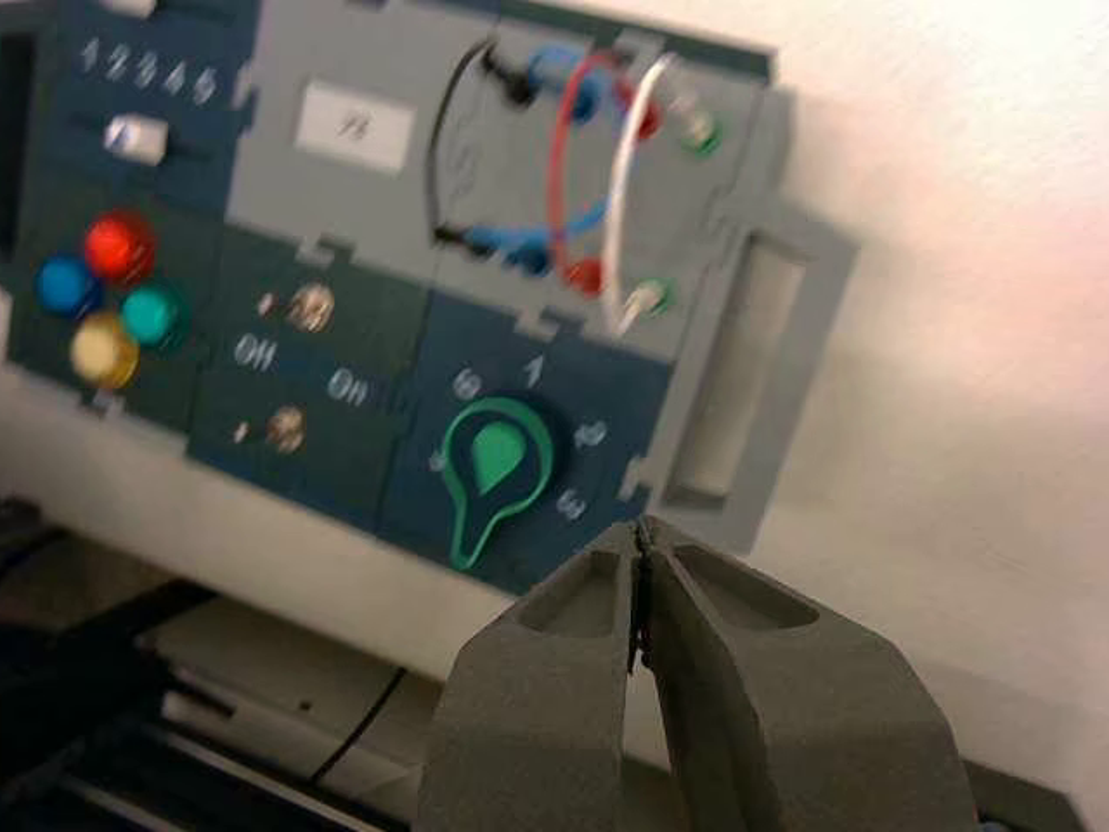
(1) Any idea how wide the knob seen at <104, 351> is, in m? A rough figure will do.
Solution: 0.03m
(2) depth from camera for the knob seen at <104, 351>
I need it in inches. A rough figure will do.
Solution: 13in
